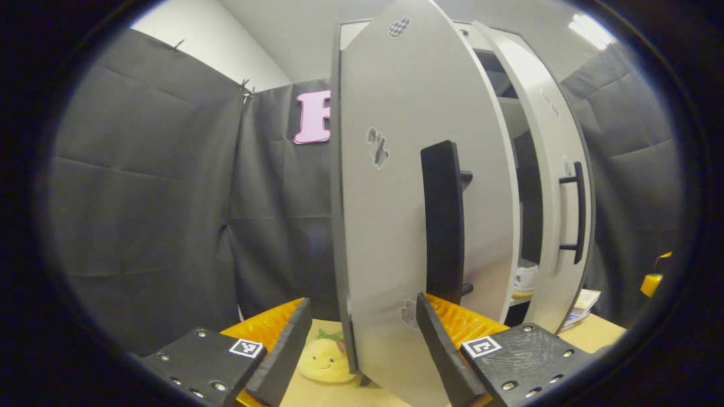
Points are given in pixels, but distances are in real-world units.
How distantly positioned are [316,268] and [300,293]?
174 mm

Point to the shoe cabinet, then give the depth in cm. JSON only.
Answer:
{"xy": [524, 172], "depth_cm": 52.1}

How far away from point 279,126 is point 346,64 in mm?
702

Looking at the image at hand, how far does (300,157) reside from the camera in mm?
919

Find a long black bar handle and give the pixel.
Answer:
(442, 219)

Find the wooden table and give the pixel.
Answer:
[338, 405]

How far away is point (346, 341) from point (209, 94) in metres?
1.25

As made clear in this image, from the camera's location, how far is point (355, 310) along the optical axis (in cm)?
35.2

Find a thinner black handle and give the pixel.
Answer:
(580, 213)

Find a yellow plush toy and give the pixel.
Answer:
(326, 359)

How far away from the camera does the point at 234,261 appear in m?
0.86

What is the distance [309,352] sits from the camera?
464 mm

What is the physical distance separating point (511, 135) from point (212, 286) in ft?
4.33

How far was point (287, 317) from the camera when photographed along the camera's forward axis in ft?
0.37

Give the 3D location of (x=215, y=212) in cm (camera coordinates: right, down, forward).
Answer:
(-66.3, 5.4, 79.7)

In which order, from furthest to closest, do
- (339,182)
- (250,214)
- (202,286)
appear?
(250,214)
(202,286)
(339,182)

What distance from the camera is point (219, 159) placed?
0.83 metres

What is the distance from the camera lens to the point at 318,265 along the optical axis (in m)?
0.87

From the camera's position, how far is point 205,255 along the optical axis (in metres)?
0.71

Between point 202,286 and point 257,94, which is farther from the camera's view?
point 257,94

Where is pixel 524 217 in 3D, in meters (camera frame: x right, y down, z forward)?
(0.524, 0.059, 0.543)
